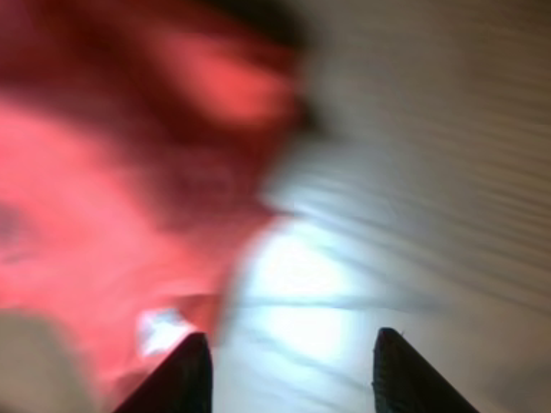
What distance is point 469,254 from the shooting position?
20.2cm

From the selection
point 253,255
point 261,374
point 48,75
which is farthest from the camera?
point 261,374

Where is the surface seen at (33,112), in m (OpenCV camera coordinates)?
(-0.100, -0.039, 0.194)

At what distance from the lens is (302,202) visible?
219mm

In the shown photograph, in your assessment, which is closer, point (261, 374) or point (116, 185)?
point (116, 185)

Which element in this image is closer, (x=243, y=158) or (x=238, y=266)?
(x=243, y=158)

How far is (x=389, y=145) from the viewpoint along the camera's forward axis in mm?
198

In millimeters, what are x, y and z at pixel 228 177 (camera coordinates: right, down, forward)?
(-20, -13, 205)

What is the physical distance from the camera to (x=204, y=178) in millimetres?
203

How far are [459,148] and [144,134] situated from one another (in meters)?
0.131

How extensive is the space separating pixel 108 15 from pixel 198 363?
0.164 meters

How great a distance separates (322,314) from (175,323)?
0.075 m

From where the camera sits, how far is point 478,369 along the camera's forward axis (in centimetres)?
21.9

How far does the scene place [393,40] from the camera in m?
0.184

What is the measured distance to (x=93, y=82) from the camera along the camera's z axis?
19.2 centimetres

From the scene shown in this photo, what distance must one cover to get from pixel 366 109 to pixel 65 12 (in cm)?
13.1

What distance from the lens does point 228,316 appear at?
0.832 ft
